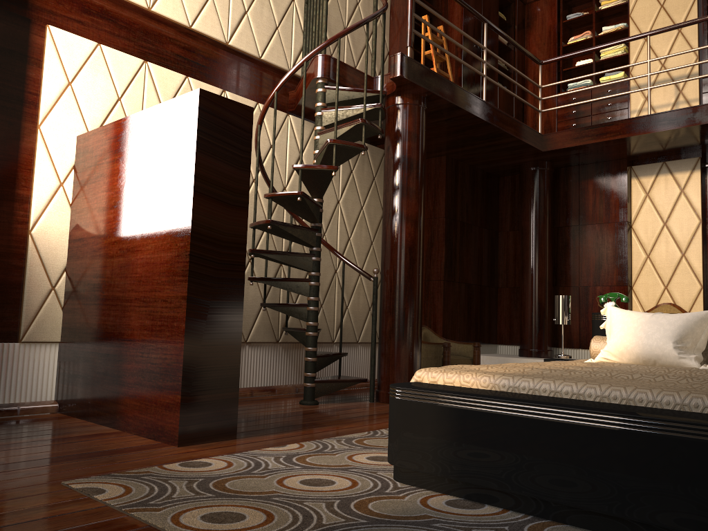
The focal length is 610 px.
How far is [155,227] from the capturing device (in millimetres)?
2847

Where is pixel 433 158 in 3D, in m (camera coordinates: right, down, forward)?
(0.78, -1.06, 6.06)

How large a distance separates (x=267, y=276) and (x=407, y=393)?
263 cm

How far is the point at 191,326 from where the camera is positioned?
2633 mm

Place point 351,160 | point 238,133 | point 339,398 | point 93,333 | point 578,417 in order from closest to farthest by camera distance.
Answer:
point 578,417 → point 238,133 → point 93,333 → point 339,398 → point 351,160

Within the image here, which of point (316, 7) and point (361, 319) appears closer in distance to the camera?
point (316, 7)

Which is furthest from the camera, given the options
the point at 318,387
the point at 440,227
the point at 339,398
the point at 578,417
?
the point at 440,227

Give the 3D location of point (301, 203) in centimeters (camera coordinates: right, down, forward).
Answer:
(-33, -39, 388)

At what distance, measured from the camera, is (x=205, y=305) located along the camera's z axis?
269cm

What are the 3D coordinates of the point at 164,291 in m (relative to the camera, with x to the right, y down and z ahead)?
(-0.84, 0.12, 2.74)

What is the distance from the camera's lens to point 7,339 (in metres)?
3.23

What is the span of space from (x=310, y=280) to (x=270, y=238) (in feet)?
2.13

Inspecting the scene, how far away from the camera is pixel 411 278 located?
4.31 m

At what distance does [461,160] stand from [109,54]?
352 cm

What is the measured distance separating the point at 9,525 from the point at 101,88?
2.77 m

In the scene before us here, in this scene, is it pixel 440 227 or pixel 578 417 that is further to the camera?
pixel 440 227

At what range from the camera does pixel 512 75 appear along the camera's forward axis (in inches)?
265

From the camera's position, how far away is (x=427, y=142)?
556cm

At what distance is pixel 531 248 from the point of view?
6002 mm

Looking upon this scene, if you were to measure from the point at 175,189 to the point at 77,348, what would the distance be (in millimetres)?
1139

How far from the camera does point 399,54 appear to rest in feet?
13.5

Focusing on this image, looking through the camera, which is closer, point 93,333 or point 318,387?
point 93,333

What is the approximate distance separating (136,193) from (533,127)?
16.1 ft
